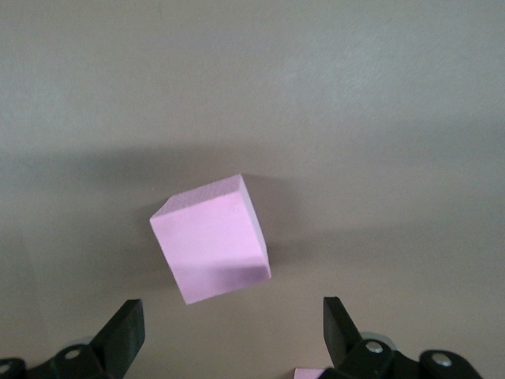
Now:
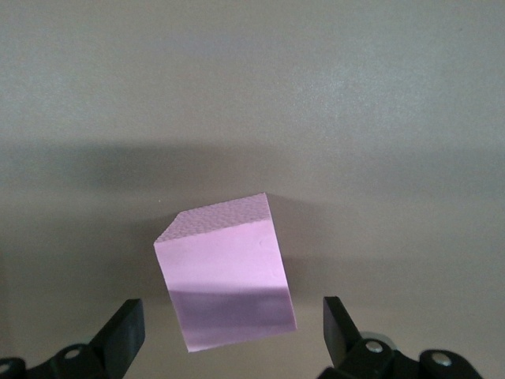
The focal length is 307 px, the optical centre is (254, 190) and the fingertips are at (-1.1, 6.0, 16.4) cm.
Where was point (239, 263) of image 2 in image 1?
[218, 229]
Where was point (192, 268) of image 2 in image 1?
[181, 236]
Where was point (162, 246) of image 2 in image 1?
[156, 221]
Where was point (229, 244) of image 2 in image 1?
[208, 214]
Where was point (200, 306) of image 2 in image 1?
[192, 267]
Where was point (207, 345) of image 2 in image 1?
[201, 297]
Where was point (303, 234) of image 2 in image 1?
[278, 207]
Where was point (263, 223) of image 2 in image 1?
[234, 195]
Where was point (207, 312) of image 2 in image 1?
[197, 271]
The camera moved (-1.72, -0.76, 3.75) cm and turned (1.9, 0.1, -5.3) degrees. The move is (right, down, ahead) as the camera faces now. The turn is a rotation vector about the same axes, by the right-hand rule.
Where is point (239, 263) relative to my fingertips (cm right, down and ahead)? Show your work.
Match in image 1: (218, 229)
Lens distortion: small
With the camera's turn undone = (218, 229) rotated by (-1.9, -0.1, 5.3) degrees = (213, 236)
Shift in y = 236 - 263 = -27 px
Pixels from centre = 236 - 190 = 46 px
Depth = (focal length × move down - pixels from centre × move ahead) / shift = (307 × (-0.76) - 46 × 3.75) / (-27) = (-233.32 - 172.5) / (-27) = -405.82 / (-27) = 15.0 cm
Right of the camera = (x - centre x) × depth / focal length = (239 - 254) × 15.0 / 307 = -0.7 cm
Down from the camera = (y - centre y) × depth / focal length = (263 - 190) × 15.0 / 307 = 3.6 cm
Offset = (right, down, depth) - fingertips = (-0.7, 3.6, 15.0) - (-1.1, 6.0, 16.4) = (0.4, -2.4, -1.4) cm
Between the fingers? no
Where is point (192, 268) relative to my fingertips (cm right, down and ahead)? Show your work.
Match in image 1: (181, 236)
Lens distortion: small
With the camera's turn undone = (181, 236) rotated by (-1.9, -0.1, 5.3) degrees = (176, 239)
Shift in y = 239 - 268 = -29 px
Pixels from centre = 239 - 190 = 49 px
Depth = (focal length × move down - pixels from centre × move ahead) / shift = (307 × (-0.76) - 49 × 3.75) / (-29) = (-233.32 - 183.75) / (-29) = -417.07 / (-29) = 14.4 cm
Right of the camera = (x - centre x) × depth / focal length = (192 - 254) × 14.4 / 307 = -2.9 cm
Down from the camera = (y - centre y) × depth / focal length = (268 - 190) × 14.4 / 307 = 3.7 cm
Offset = (right, down, depth) - fingertips = (-2.9, 3.7, 14.4) - (-1.1, 6.0, 16.4) = (-1.8, -2.3, -2.0) cm
Between the fingers? no
